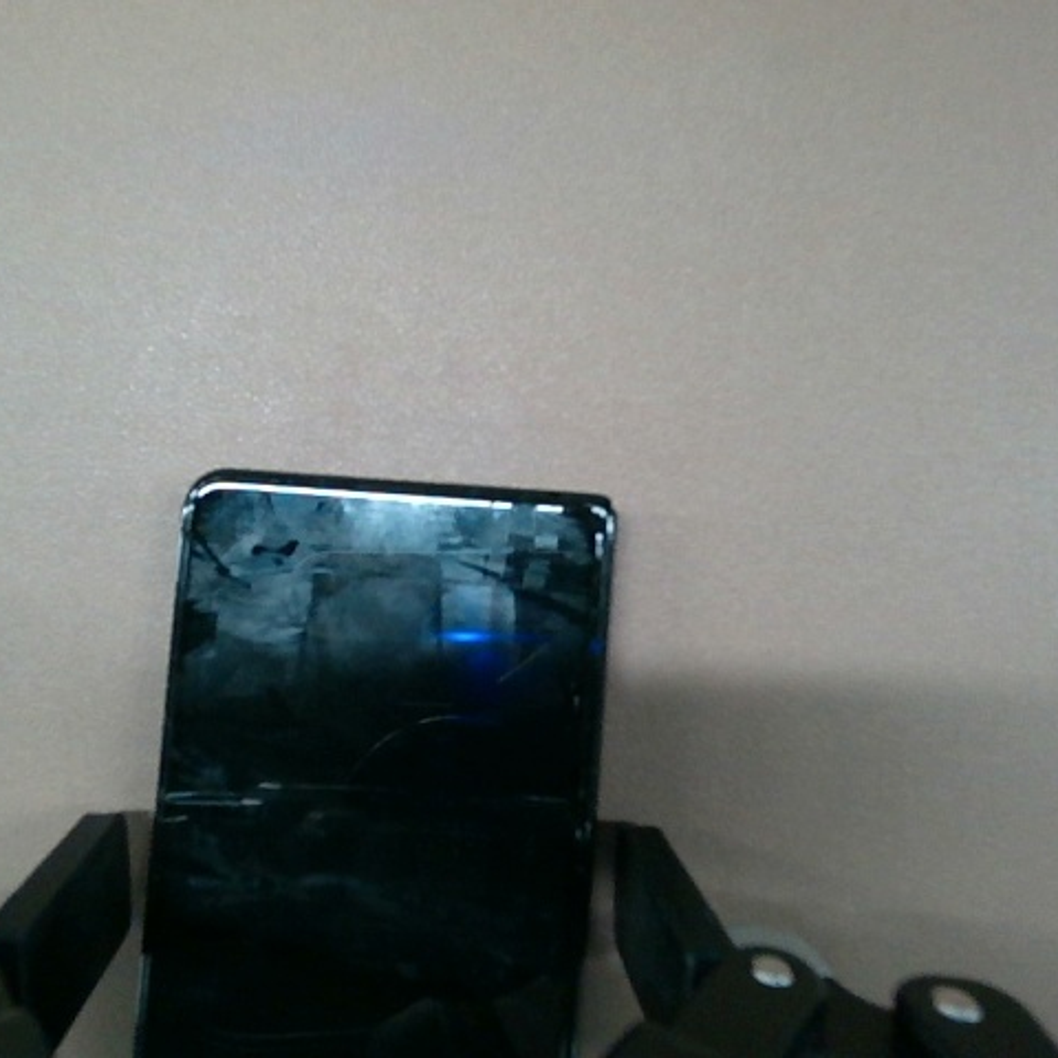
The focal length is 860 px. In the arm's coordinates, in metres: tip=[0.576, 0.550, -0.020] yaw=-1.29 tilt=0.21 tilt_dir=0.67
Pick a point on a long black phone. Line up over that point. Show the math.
Long black phone: at (389, 752)
Spot straight below the gripper: (379, 842)
Gap right in the image ≈ 0.005 m
Gap up in the image ≈ 0.021 m
Image right, in the arm's axes = (cos(yaw), sin(yaw)) = (cos(-1.29), sin(-1.29)) = (0.277, -0.961)
Image up, in the arm's axes = (-sin(yaw), cos(yaw)) = (0.961, 0.277)
Move = gap right × image right + gap up × image up = 0.005 × (0.277, -0.961) + 0.021 × (0.961, 0.277) = (0.022, 0.001) m
New position = tip + move = (0.576, 0.550) + (0.022, 0.001) = (0.598, 0.551) m
Length of the move = √(0.022² + 0.001²) = 0.022 m
Lined up before moving (within 0.02 m)? 0.022 ≥ 0.02, so no
